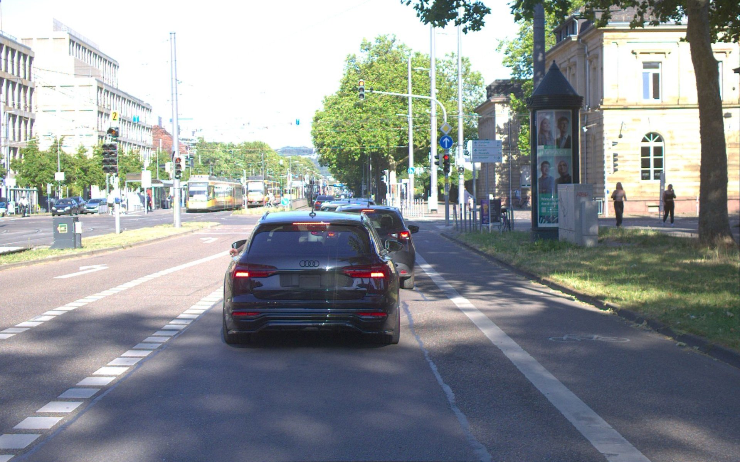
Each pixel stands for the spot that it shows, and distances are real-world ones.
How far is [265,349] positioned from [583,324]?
487 cm

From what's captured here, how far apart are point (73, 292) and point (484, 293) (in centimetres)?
682

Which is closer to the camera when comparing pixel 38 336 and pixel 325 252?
pixel 325 252

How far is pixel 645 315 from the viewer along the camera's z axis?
16777mm

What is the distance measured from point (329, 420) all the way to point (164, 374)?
288cm

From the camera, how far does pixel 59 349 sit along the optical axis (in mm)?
13628

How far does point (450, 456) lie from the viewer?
323 inches

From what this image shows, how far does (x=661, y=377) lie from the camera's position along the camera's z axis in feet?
38.4

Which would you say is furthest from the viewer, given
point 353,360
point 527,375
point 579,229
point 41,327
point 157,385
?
point 579,229

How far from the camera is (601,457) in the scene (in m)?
7.95

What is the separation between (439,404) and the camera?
10182mm

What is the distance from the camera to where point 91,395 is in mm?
10436

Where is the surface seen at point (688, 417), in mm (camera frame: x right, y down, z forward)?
(2323, 1374, 9540)

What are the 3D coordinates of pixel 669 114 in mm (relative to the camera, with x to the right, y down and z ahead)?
(16463, -6038, 72024)

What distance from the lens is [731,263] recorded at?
2475 cm

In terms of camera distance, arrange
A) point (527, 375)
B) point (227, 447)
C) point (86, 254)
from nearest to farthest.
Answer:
point (227, 447)
point (527, 375)
point (86, 254)

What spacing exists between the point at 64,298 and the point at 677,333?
367 inches

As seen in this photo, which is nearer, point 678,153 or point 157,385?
point 157,385

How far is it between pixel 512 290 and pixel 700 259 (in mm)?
5458

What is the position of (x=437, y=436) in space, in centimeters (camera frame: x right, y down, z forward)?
(46, 138, 873)

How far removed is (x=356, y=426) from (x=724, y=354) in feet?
17.8

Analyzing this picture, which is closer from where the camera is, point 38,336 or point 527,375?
point 527,375

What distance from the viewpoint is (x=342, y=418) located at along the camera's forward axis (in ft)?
30.8
